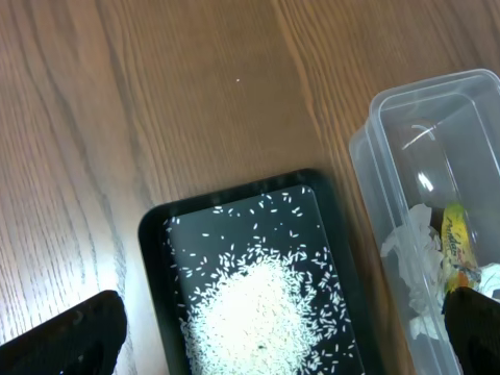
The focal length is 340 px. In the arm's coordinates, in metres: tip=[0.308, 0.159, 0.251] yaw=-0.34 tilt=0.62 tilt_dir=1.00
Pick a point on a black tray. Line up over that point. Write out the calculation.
Black tray: pixel (302, 181)
Going straight down, the gripper lands at: (240, 256)
Offset right in the picture ≈ 0.064 m
Offset up in the picture ≈ 0.079 m
Picture right, in the arm's axes = (cos(yaw), sin(yaw)) = (cos(-0.34), sin(-0.34)) = (0.943, -0.333)
Picture up, in the arm's axes = (-sin(yaw), cos(yaw)) = (0.333, 0.943)
Move = offset right × picture right + offset up × picture up = 0.064 × (0.943, -0.333) + 0.079 × (0.333, 0.943) = (0.087, 0.053) m
Target = tip + move = (0.308, 0.159) + (0.087, 0.053) = (0.395, 0.212) m
Length of the move = √(0.087² + 0.053²) = 0.102 m
Lined up already (within 0.02 m)? 0.102 ≥ 0.02, so no
